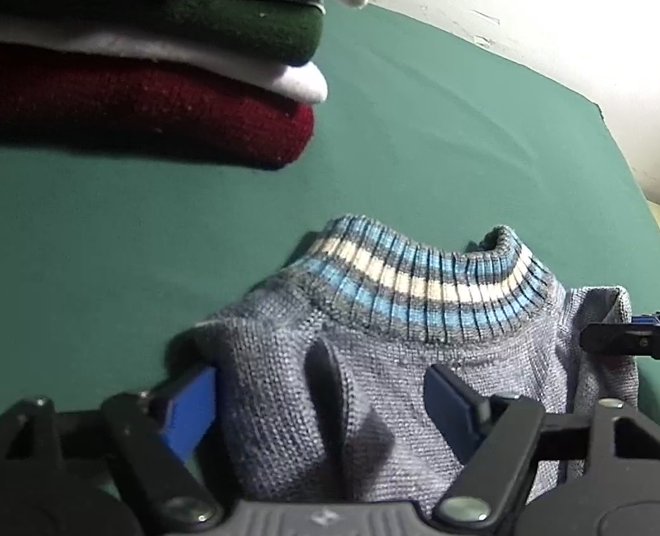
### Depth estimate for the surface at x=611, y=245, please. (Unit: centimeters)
37.6

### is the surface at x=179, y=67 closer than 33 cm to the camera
Yes

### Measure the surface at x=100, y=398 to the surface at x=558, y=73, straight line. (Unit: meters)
0.616

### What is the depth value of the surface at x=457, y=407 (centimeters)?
12.1

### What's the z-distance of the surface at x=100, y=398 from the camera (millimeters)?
143

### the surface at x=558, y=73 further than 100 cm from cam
No

